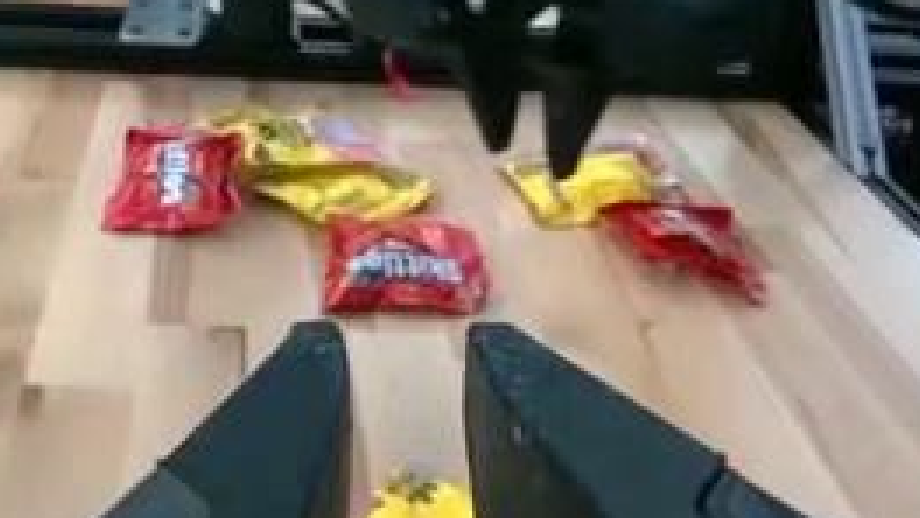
Pick the item nearer the photo's right edge: the red candy packet at x=176, y=194 or the yellow packet at x=613, y=180? Answer in JSON.
=> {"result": "the yellow packet"}
To check whether a tray fits between them, you run a ruler from the yellow packet at x=613, y=180 toward the red candy packet at x=176, y=194. Which way in the picture does it point, right or left? Answer in JSON.
=> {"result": "left"}
